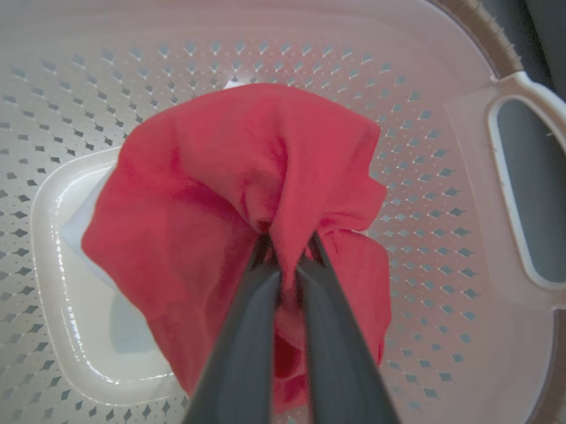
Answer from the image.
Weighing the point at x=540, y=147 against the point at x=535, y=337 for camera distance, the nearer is the point at x=535, y=337.
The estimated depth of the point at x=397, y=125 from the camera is 17 cm.
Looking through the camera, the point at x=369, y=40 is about 14 cm away.
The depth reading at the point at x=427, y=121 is 15 cm.
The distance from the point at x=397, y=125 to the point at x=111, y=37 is 15 cm.
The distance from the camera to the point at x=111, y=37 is 12 cm.
